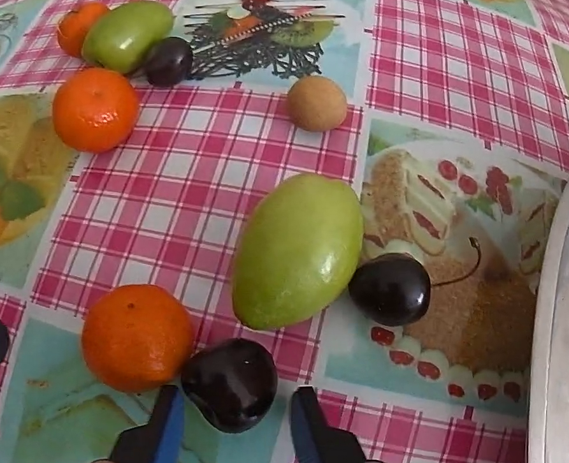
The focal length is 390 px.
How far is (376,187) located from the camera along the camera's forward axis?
161 mm

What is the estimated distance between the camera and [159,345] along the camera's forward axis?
0.355ft

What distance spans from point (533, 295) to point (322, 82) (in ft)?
0.41

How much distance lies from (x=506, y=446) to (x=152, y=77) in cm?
22.6

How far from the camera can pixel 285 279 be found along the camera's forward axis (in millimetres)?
112

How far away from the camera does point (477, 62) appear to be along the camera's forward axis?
19.3 centimetres

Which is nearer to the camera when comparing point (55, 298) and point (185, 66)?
point (55, 298)

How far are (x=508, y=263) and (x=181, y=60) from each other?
0.572 ft

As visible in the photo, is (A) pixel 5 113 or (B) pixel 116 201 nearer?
(B) pixel 116 201

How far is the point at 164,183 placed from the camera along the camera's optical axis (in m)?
0.16

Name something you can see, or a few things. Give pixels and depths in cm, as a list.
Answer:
- pink checked oilcloth (436, 55): 19.5 cm

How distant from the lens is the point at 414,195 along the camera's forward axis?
0.521 ft

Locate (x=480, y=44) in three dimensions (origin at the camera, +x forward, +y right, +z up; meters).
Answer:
(0.201, 0.123, 0.118)

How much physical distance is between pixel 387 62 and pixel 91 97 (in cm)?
14.8

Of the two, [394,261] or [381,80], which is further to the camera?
[381,80]

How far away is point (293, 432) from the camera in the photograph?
10.7 centimetres

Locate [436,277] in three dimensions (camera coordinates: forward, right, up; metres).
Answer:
(0.145, 0.060, -0.016)

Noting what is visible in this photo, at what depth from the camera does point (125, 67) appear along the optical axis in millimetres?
182
